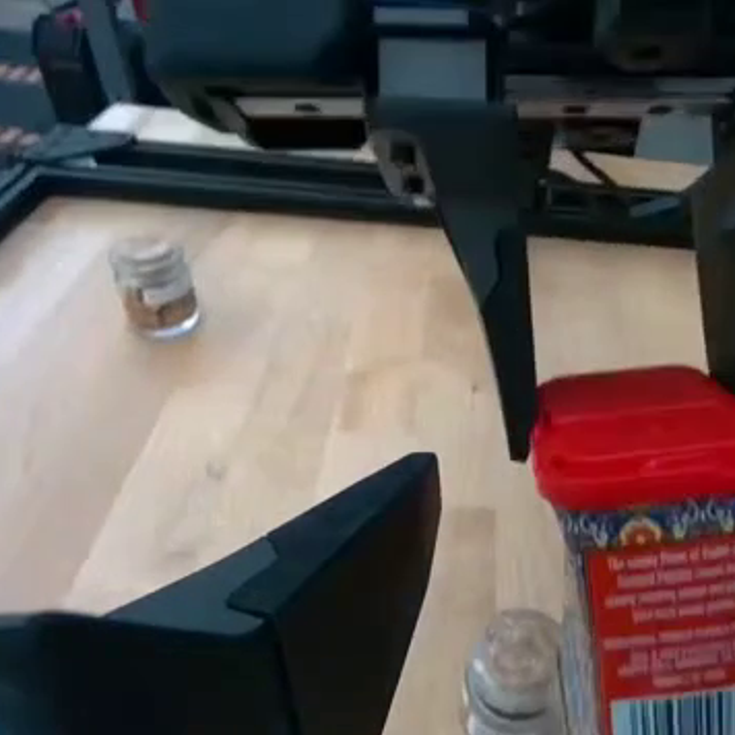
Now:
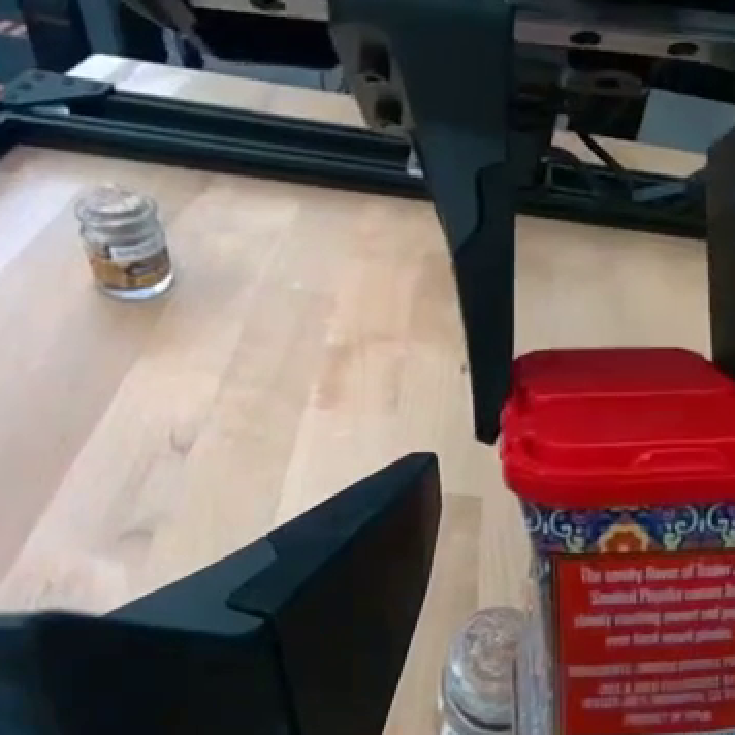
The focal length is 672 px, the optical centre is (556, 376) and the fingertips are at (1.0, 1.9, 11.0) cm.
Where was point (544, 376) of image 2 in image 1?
[564, 400]
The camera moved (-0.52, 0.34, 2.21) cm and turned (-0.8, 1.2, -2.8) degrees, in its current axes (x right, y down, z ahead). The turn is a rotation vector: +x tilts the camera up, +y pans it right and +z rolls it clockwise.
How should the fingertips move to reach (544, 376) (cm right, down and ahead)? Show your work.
Same point in image 1: (564, 400)
Lens distortion: small
Without the rotation = (564, 400) rotated by (0.8, -1.2, 2.8) degrees = (549, 391)
Disparity in y = 391 − 376 = 15 px
Pixels from centre = 391 − 376 = 15 px
Depth = (focal length × move down − pixels from centre × move ahead) ÷ disparity = (672 × 0.34 − 15 × 2.21) ÷ 15 = (228.48 − 33.15) ÷ 15 = 195.33 ÷ 15 = 13.0 cm
Right of the camera = (x − centre x) × depth ÷ focal length = (544 − 556) × 13.0 ÷ 672 = -0.2 cm
Down from the camera = (y − centre y) × depth ÷ focal length = (376 − 376) × 13.0 ÷ 672 = 0.0 cm
Offset = (right, down, depth) − fingertips = (-0.2, 0.0, 13.0) − (1.0, 1.9, 11.0) = (-1.2, -1.9, 2.0) cm
Would closing now pinch that exact spot? no
